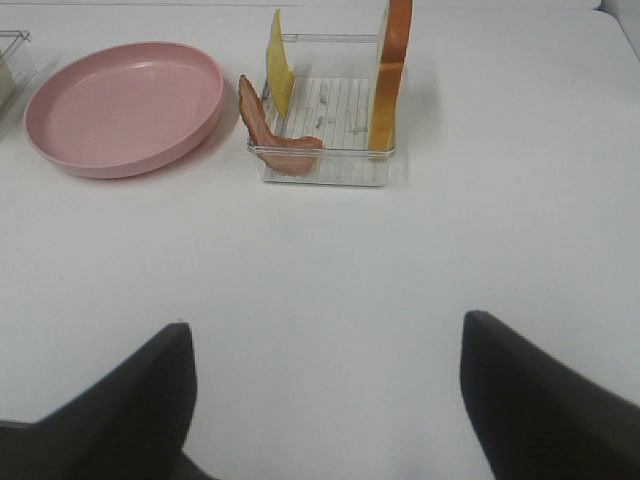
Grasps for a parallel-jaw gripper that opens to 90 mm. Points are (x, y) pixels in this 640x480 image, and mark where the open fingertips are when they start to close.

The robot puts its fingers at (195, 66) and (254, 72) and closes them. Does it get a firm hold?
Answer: No

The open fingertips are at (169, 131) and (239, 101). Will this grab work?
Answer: No

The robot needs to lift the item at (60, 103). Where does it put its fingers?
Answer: [[169, 111], [242, 119]]

